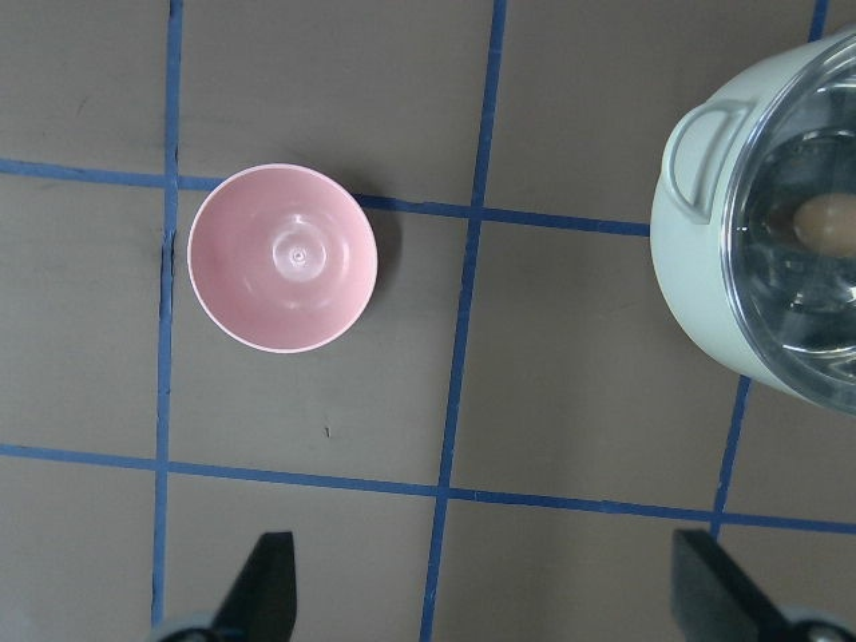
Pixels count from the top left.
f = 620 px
Centering the tool tip on the lid at (789, 241) calls for a sideways translation of 0.245 meters to the right.
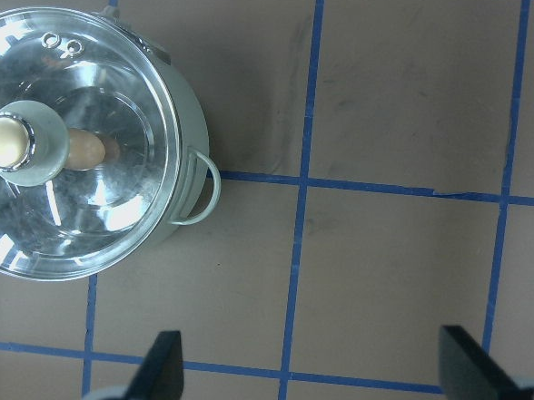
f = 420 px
Centering the tool tip on the lid at (83, 150) calls for a sideways translation of 0.198 meters to the left.
